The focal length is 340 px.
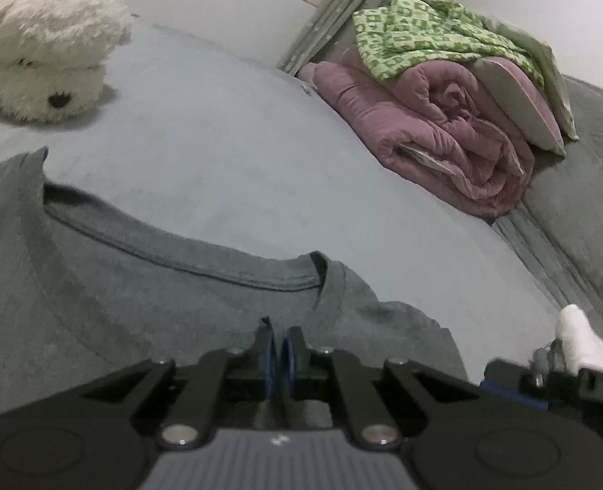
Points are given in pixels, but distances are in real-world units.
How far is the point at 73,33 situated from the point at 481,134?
0.81m

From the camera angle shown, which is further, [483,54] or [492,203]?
[492,203]

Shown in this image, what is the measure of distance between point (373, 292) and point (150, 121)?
0.26m

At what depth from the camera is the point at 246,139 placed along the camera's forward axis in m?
0.38

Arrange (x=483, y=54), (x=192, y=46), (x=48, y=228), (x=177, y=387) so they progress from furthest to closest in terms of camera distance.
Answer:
(x=192, y=46) → (x=483, y=54) → (x=48, y=228) → (x=177, y=387)

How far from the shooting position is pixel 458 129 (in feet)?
2.28

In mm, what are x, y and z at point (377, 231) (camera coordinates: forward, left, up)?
(373, -85, 15)

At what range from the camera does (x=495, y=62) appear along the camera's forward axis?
1.959 ft

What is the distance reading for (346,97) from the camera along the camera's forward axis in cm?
84.3

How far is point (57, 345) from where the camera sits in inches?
3.98

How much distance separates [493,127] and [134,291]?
0.84 metres

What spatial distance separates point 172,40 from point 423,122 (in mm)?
636

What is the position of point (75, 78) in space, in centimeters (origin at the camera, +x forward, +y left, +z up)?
(20.9, 18.1, 13.9)

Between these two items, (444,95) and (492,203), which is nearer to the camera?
(444,95)

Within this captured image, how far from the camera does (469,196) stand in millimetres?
780

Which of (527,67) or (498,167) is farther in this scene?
(498,167)

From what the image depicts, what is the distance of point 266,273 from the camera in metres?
0.21

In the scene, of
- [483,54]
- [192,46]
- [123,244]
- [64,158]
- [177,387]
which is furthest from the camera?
[192,46]

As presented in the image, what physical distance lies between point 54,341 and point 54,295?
21 mm

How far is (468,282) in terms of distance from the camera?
16.46 inches

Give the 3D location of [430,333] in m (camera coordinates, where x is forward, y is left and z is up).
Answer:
(0.238, -0.097, -0.065)

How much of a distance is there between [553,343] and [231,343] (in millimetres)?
418

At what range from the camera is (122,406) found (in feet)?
0.20
